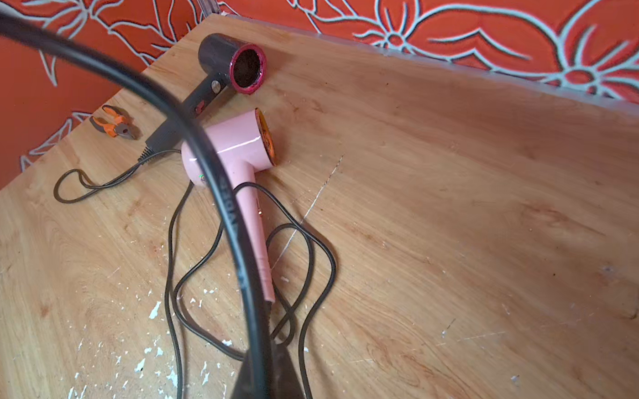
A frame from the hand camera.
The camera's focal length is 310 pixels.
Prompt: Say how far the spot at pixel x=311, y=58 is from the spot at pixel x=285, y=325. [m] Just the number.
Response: 0.419

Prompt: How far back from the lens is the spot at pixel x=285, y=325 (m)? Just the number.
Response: 0.310

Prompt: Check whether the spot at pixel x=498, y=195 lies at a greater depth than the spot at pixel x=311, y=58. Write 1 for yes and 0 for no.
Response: 0

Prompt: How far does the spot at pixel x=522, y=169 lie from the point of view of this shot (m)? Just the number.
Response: 0.361

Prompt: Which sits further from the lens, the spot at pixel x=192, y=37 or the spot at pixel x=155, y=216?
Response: spot at pixel x=192, y=37

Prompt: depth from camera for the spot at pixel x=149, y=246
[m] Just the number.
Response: 0.385

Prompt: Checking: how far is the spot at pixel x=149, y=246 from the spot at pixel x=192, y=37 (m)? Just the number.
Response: 0.513

